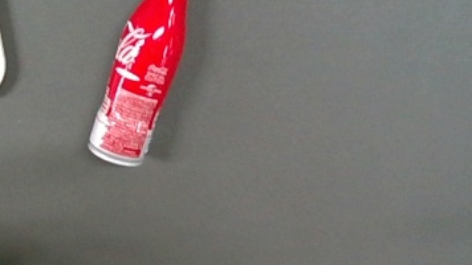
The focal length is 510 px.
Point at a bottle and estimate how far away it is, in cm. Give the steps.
Pixel: (150, 45)
Edge pixels: (120, 43), (178, 62)
Apparent span = √((178 - 120)² + (62 - 43)²) = 61 px
Physical span ≈ 4.9 cm
Depth = focal length · physical span / apparent span = 510 · 4.9 / 61 = 41.0 cm
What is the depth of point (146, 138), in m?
0.448
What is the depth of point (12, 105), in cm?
47.6
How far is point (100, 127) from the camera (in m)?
0.439
